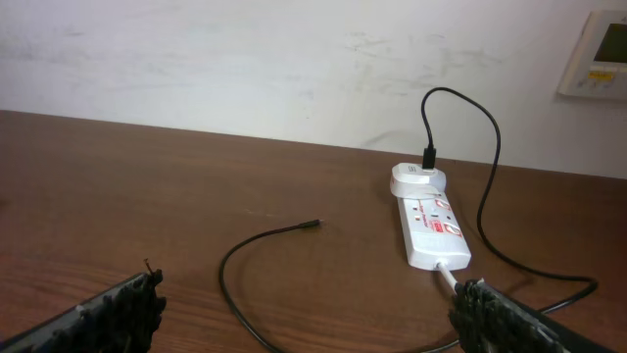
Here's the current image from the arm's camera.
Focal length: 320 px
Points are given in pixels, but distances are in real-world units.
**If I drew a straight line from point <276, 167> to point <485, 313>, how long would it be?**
46.8 cm

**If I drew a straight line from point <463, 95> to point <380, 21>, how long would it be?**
19.2 cm

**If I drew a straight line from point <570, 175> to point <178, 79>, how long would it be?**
74.8 cm

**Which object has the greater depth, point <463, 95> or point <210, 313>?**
Point <463, 95>

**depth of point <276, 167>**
53.5 cm

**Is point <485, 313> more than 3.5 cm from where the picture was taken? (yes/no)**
Yes

